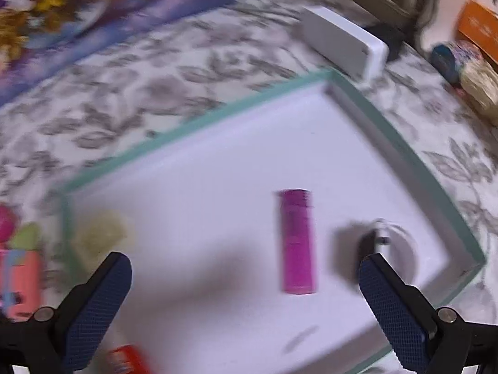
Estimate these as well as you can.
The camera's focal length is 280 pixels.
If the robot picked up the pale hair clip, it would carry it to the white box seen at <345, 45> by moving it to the right in the frame.
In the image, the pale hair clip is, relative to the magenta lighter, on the left.
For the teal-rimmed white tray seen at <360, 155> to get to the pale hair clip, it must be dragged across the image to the left.
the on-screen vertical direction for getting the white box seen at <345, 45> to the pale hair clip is down
